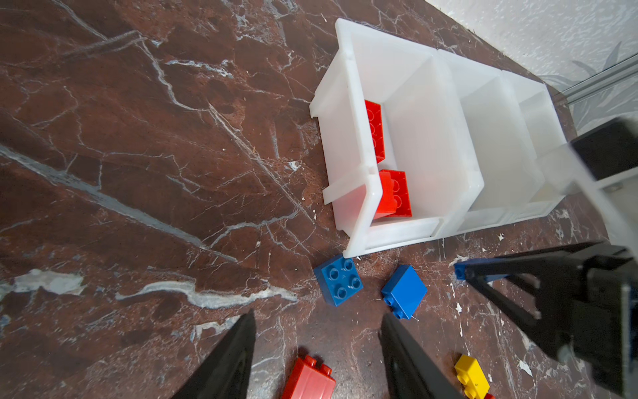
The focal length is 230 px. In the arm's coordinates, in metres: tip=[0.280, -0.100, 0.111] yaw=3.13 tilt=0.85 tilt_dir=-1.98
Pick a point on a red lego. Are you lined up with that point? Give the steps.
Red lego: pixel (309, 378)
Spot straight below the gripper: (264, 301)
Offset right in the image: about 0.035 m
Offset up in the image: about -0.052 m
Image right, in the arm's axes = (cos(yaw), sin(yaw)) = (cos(3.13), sin(3.13)) = (-1.000, 0.012)
Image up, in the arm's axes = (-sin(yaw), cos(yaw)) = (-0.012, -1.000)
Move = offset right * image right + offset up * image up = 0.035 * (-1.000, 0.012) + (-0.052) * (-0.012, -1.000) = (-0.034, 0.052) m
Target = tip + move = (0.280, -0.100) + (-0.034, 0.052) = (0.246, -0.048) m
Length of the move = sqrt((-0.034)^2 + 0.052^2) = 0.062 m
Lined up (within 0.02 m)? 0.062 >= 0.02, so no
